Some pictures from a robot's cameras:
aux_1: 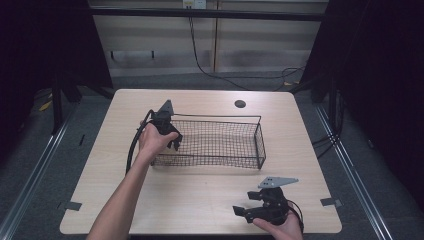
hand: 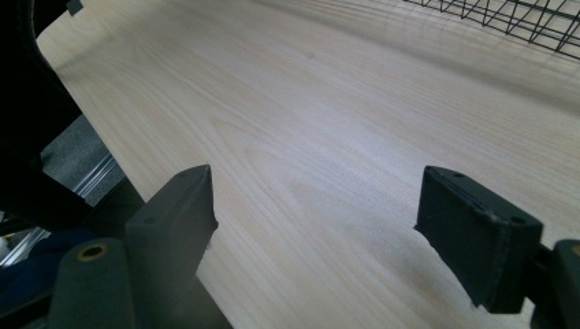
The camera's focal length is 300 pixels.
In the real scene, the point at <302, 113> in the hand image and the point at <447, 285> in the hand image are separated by 120 millimetres, point to point.
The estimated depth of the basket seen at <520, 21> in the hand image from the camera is 165 millimetres.
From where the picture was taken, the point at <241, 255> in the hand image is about 158 millimetres away.
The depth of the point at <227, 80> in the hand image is 227 millimetres.
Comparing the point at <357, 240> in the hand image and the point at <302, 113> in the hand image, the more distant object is the point at <302, 113> in the hand image.
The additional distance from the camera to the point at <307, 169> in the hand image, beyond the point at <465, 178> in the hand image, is 81 millimetres.
